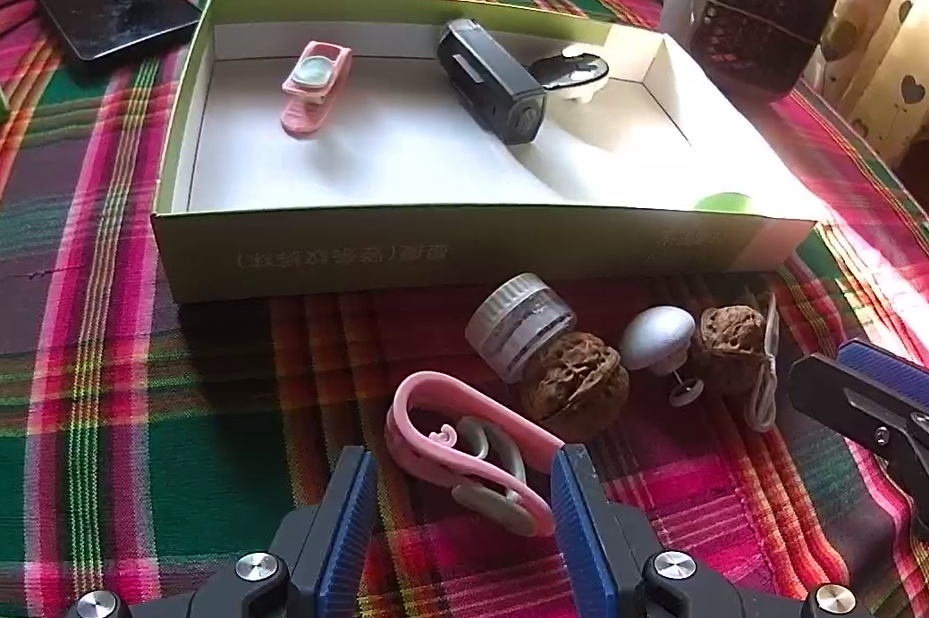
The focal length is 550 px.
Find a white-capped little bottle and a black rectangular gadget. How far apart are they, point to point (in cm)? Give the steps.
White-capped little bottle: pixel (518, 317), depth ≈ 14.3 cm
Black rectangular gadget: pixel (491, 89), depth ≈ 21.3 cm
Difference across the image ≈ 9.4 cm
Depth difference = 21.3 - 14.3 = 7.0 cm
Straight-line distance = sqrt(difference across the image^2 + depth difference^2) = sqrt(9.4^2 + 7.0^2) = 11.7 cm
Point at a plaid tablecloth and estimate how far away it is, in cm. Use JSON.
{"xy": [17, 429], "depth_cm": 11.4}
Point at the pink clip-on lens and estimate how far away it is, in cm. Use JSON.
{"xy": [316, 85], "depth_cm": 18.6}
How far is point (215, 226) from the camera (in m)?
0.127
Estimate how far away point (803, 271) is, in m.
0.228
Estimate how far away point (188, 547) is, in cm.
11.2
